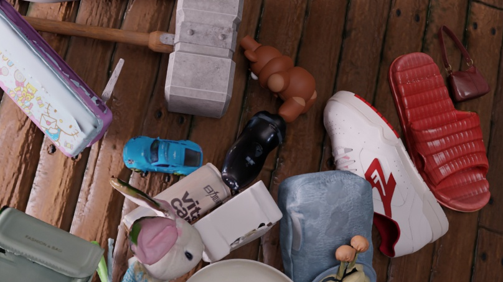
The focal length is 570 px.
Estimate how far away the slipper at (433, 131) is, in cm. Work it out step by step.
Opposite edges: (421, 52), (464, 212)
Real span across the view ≈ 23.3 cm
Span in the image = √((464 − 421)² + (212 − 52)²) = 166 px
Depth = focal length × real span / span in the image = 570 × 23.3 / 166 = 80.0 cm
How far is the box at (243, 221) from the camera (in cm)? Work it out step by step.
Opposite edges: (202, 256), (278, 206)
Real span across the view ≈ 11.4 cm
Span in the image = √((278 − 202)² + (256 − 206)²) = 91 px
Depth = focal length × real span / span in the image = 570 × 11.4 / 91 = 71.4 cm
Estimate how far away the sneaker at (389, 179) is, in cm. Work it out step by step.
Opposite edges: (337, 92), (421, 248)
Real span across the view ≈ 23.8 cm
Span in the image = √((421 − 337)² + (248 − 92)²) = 177 px
Depth = focal length × real span / span in the image = 570 × 23.8 / 177 = 76.6 cm
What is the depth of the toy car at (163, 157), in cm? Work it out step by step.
Opposite edges: (122, 152), (202, 159)
Real span across the view ≈ 10.6 cm
Span in the image = √((202 − 122)² + (159 − 152)²) = 80 px
Depth = focal length × real span / span in the image = 570 × 10.6 / 80 = 75.5 cm
